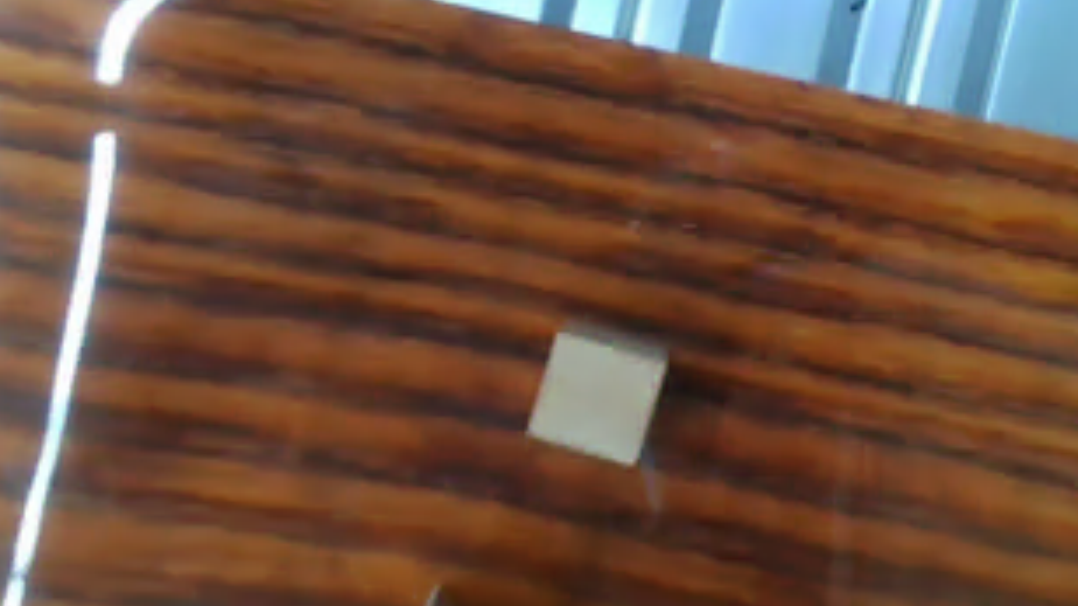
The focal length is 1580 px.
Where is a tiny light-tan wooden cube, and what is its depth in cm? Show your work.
Position in the image: (603, 366)
Opposite edges: (542, 376), (653, 409)
Apparent span = √((653 - 542)² + (409 - 376)²) = 116 px
Real span ≈ 3.1 cm
Depth = focal length · real span / apparent span = 1580 · 3.1 / 116 = 42.2 cm
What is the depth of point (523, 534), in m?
0.453
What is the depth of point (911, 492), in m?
0.453
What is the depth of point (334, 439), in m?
0.450
